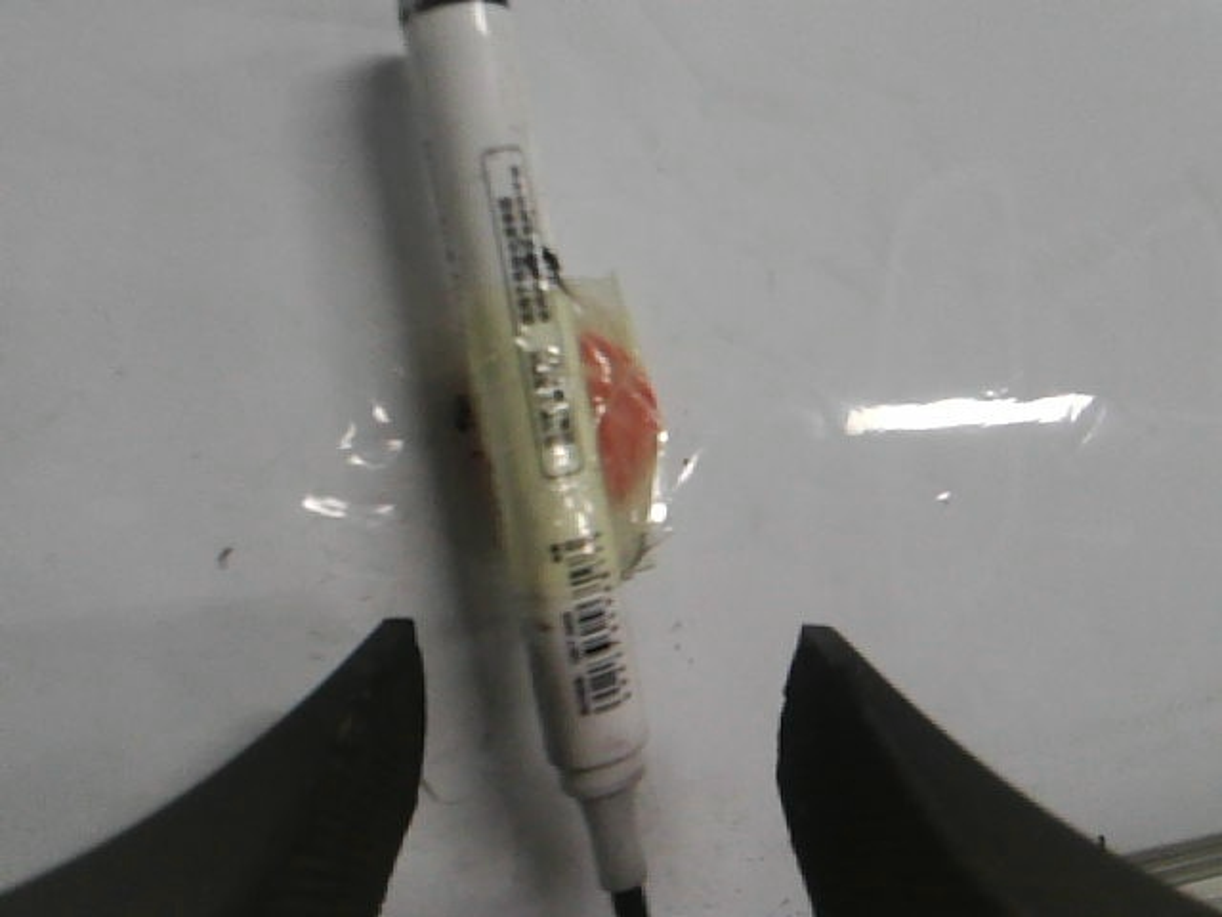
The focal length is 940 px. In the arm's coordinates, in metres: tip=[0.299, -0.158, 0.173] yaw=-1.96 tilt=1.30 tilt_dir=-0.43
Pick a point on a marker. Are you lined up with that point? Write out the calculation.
Marker: pixel (506, 287)
Going straight down, the gripper lands at: (579, 775)
Offset right in the picture ≈ -0.021 m
Offset up in the picture ≈ 0.040 m
Picture right, in the arm's axes = (cos(yaw), sin(yaw)) = (cos(-1.96), sin(-1.96)) = (-0.379, -0.925)
Picture up, in the arm's axes = (-sin(yaw), cos(yaw)) = (0.925, -0.379)
Move = offset right × picture right + offset up × picture up = -0.021 × (-0.379, -0.925) + 0.040 × (0.925, -0.379) = (0.045, 0.004) m
New position = tip + move = (0.299, -0.158) + (0.045, 0.004) = (0.344, -0.154) m
Length of the move = √(0.045² + 0.004²) = 0.045 m
Lined up (within 0.02 m)? 0.045 ≥ 0.02, so no
